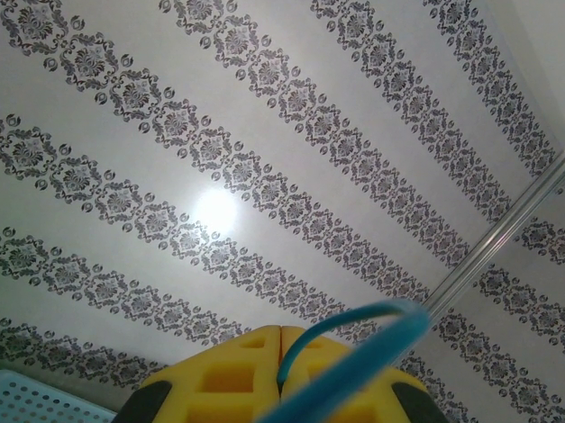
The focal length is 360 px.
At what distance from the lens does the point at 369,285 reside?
29.35 inches

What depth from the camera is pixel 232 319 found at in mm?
649

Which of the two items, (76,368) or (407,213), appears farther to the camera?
(407,213)

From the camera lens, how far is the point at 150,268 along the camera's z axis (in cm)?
54.6

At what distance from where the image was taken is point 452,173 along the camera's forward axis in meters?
0.70

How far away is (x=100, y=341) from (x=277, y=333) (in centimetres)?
58.9

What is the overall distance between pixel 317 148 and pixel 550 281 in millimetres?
546

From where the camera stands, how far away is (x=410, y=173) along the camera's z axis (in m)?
0.66

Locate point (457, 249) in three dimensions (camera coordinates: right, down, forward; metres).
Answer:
(0.396, 0.087, 0.802)

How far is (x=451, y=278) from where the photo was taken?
0.82 m

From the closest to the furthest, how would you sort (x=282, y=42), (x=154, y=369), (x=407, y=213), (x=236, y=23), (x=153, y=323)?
(x=236, y=23) < (x=282, y=42) < (x=153, y=323) < (x=154, y=369) < (x=407, y=213)

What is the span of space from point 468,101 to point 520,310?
42.9 cm

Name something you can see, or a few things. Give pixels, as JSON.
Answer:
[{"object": "blue cable", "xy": [403, 329]}]

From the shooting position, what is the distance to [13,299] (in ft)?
1.59

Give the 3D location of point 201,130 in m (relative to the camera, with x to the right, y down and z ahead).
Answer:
(-0.112, -0.113, 0.490)

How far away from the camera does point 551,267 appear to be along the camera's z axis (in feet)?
2.32

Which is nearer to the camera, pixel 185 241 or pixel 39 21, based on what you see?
pixel 39 21

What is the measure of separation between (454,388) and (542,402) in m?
0.15
